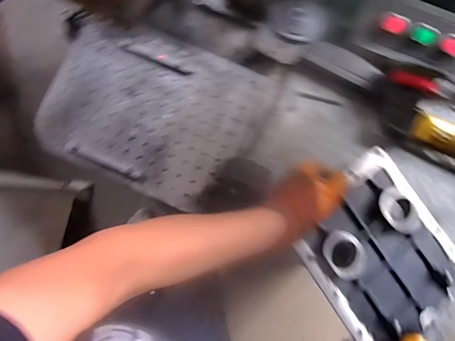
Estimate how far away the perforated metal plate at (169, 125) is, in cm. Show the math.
Opposite edges: (58, 67), (241, 150)
Real size ≈ 34.3 cm
Size in the image = √((241 − 58)² + (150 − 67)²) = 201 px
Focal length ≈ 320 px
Distance = focal length × real size / size in the image = 320 × 34.3 / 201 = 54.6 cm
